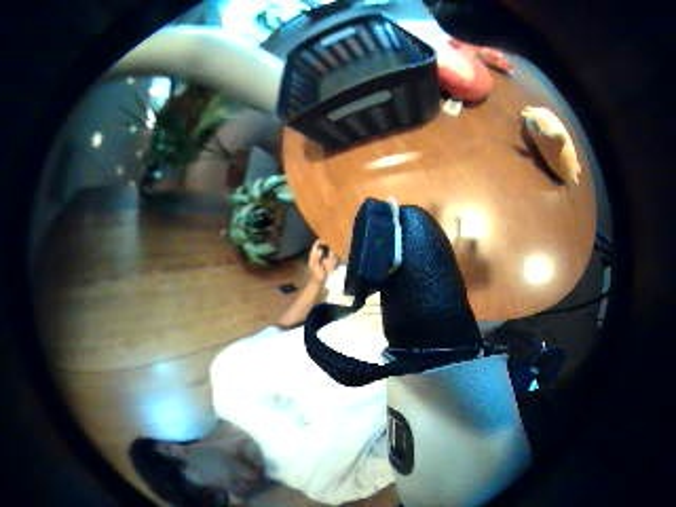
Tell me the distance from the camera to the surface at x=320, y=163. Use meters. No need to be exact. Its depth is about 0.37 metres.
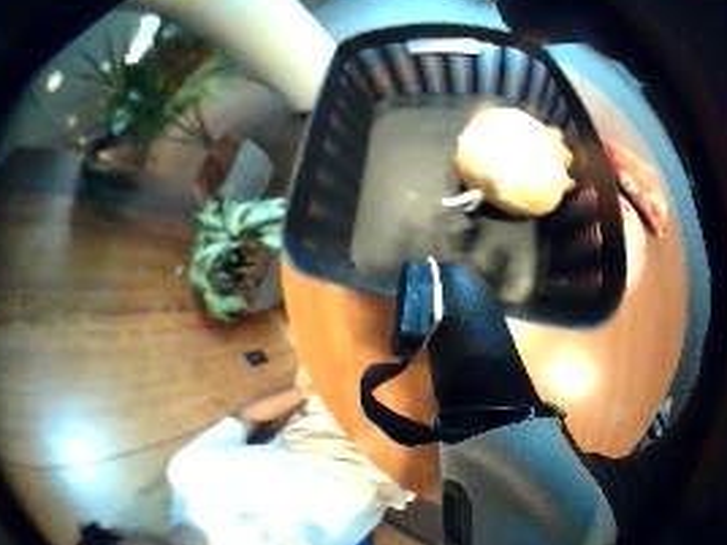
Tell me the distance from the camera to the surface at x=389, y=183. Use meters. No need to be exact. Its depth is about 0.35 metres.
